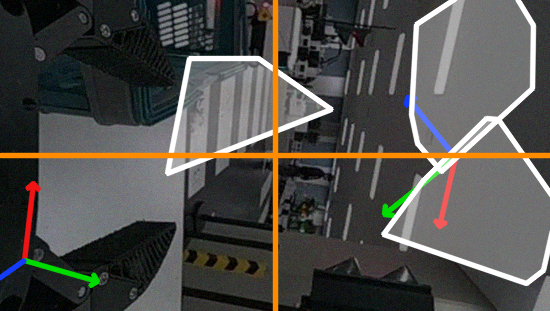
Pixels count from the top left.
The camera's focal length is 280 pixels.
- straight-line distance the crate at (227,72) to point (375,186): 21.3 feet
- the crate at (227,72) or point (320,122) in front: the crate at (227,72)
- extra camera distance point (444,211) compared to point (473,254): 2.0 feet
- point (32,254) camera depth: 0.3 feet
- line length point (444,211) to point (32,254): 12.4 feet
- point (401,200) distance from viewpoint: 15.3 feet
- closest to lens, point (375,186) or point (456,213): point (456,213)
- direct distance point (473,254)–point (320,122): 32.4 feet
